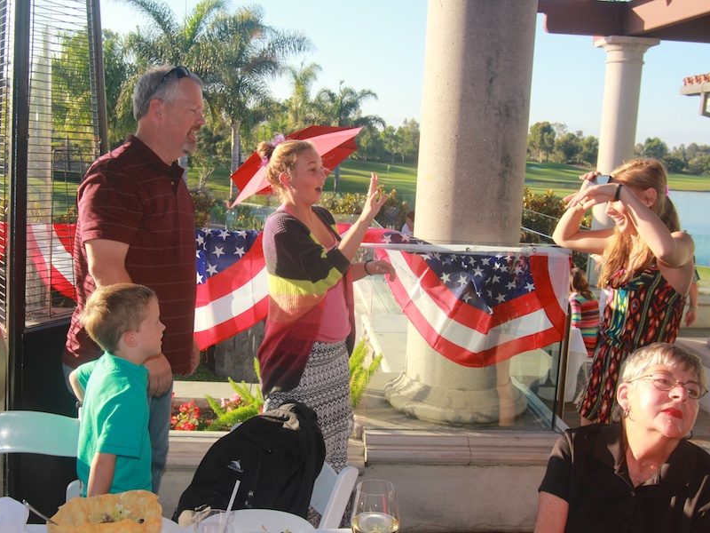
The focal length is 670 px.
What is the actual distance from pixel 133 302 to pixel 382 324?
5.57ft

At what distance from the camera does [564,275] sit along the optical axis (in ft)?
11.0

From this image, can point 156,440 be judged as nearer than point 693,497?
No

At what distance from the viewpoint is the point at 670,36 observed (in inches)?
344

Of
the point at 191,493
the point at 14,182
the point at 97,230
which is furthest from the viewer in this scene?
the point at 14,182

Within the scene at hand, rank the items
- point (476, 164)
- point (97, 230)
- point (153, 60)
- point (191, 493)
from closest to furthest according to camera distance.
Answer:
point (191, 493)
point (97, 230)
point (476, 164)
point (153, 60)

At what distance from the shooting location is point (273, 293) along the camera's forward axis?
282 centimetres

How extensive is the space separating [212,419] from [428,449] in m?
1.59

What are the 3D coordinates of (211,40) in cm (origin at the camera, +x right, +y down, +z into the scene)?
(-559, -880, 2602)

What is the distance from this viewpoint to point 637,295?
2.83 m

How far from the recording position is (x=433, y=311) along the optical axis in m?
3.41

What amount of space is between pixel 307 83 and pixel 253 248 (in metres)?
40.0

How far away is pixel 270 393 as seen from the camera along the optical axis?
2.77 metres

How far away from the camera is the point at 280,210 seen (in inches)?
108

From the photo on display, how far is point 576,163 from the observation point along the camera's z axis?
49.5m

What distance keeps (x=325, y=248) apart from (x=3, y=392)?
4.78 feet

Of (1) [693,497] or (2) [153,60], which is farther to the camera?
(2) [153,60]

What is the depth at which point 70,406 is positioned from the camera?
2.94 metres

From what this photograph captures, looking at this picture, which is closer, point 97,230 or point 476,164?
point 97,230

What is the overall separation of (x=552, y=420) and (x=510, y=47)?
1.98m

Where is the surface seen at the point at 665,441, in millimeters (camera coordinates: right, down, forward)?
(901, 506, 1933)

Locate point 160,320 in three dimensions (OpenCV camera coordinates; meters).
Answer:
(-0.73, 0.20, 2.52)

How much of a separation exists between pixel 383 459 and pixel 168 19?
25.3 m
